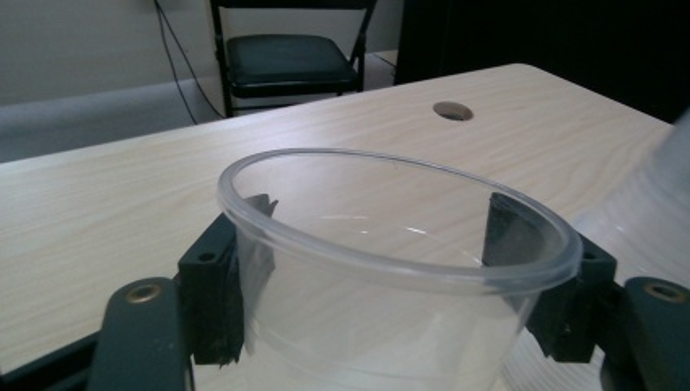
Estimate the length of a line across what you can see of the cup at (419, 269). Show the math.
Real span: about 6.5 cm
Edges: (240, 269), (576, 269)
Span in pixels = 576 - 240 = 336 px
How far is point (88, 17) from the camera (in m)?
1.03
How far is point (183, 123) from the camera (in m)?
1.28
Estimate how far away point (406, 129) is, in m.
0.39
